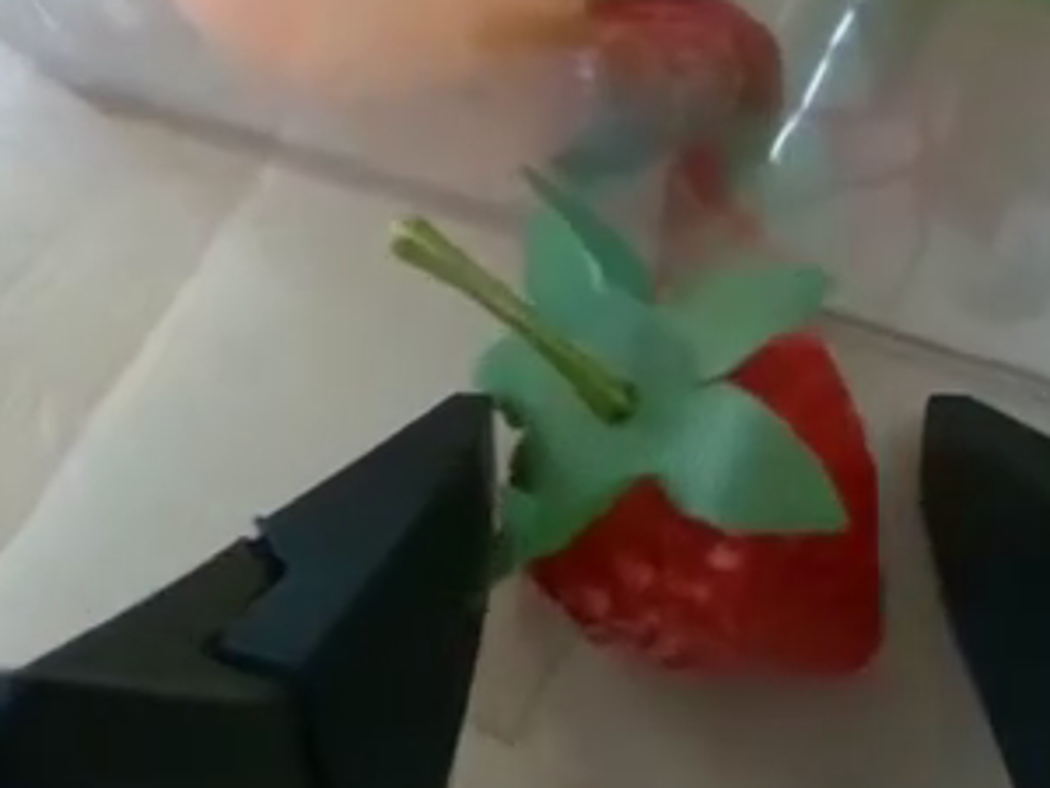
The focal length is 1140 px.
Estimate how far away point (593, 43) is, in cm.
10.8
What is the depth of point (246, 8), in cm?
9.9
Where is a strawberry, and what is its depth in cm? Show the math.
Location: (687, 509)
Endpoints: (596, 217), (739, 672)
Apparent size = sqrt((739 - 596)^2 + (672 - 217)^2) = 477 px
True size ≈ 4.4 cm
Depth = focal length * true size / apparent size = 1140 * 4.4 / 477 = 10.5 cm
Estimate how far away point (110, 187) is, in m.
0.127
